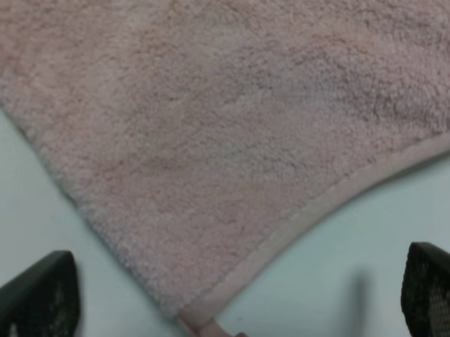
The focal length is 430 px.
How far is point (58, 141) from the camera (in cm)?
11.1
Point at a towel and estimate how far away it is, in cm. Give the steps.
Pixel: (232, 126)
Edges: (45, 162), (416, 162)
Size in the image = 416 − 45 = 371 px
Actual size ≈ 10.4 cm
Distance = focal length × actual size ÷ size in the image = 430 × 10.4 ÷ 371 = 12.1 cm
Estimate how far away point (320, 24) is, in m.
0.122
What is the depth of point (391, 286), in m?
0.153
